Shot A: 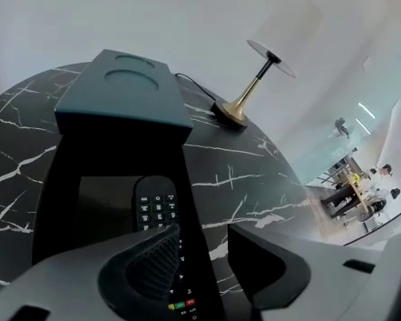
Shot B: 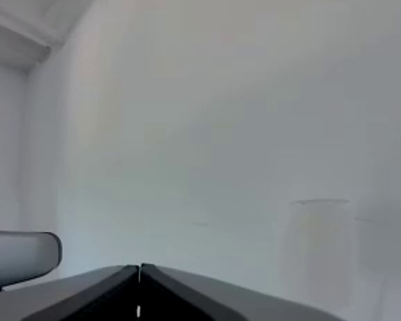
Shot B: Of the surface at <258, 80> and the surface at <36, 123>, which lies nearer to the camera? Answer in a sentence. Comparing how far the surface at <258, 80> and the surface at <36, 123> are from the camera, the nearer is the surface at <258, 80>.
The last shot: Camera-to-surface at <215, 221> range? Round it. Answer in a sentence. The surface at <215, 221> sits 25 inches from the camera.
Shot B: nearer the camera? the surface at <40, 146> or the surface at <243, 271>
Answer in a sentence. When the surface at <40, 146> and the surface at <243, 271> are compared by distance to the camera, the closer is the surface at <243, 271>.
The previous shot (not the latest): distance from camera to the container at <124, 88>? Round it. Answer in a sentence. In camera coordinates, the container at <124, 88> has a depth of 6 inches.
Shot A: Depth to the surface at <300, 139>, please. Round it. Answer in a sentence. From the lens, the surface at <300, 139> is about 34 inches away.
